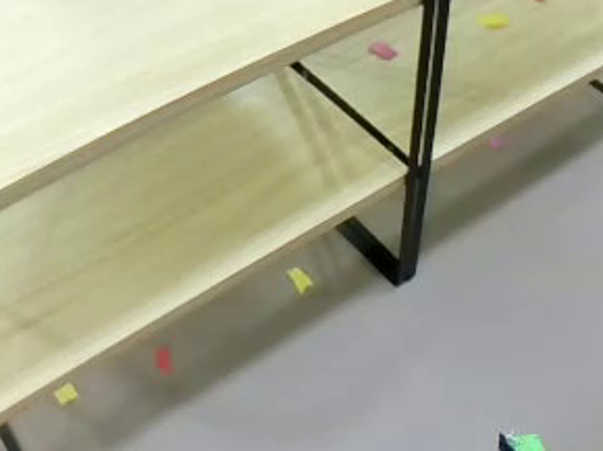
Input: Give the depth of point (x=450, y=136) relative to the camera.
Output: 64.5 cm
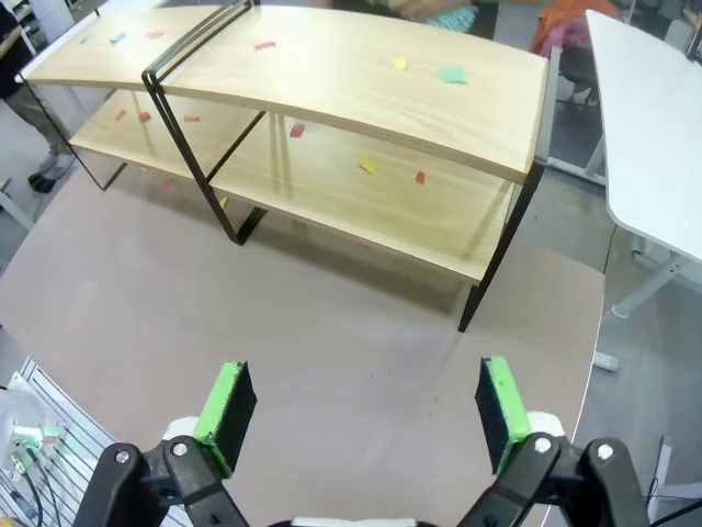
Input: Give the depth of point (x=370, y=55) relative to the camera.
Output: 36.3 cm
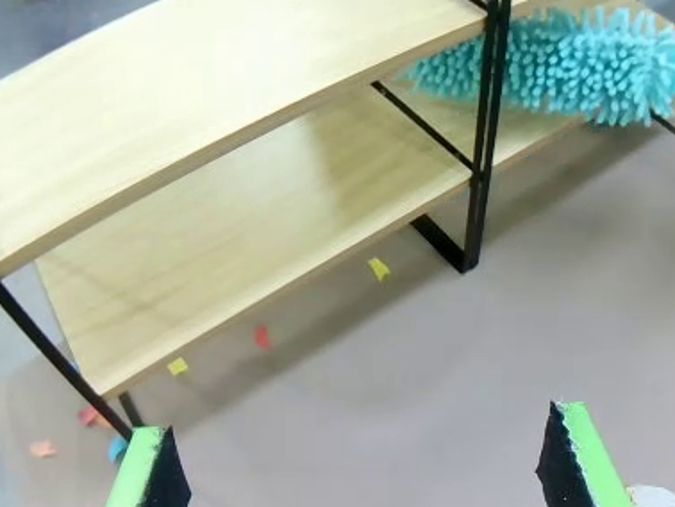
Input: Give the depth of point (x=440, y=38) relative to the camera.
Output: 45.1 cm
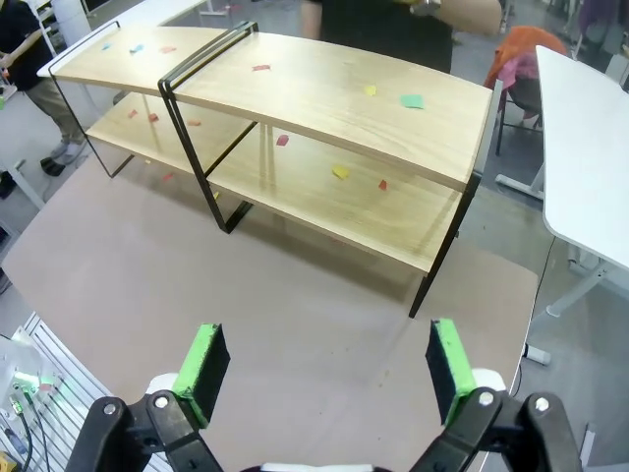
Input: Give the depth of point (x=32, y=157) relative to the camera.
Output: 220.9 cm
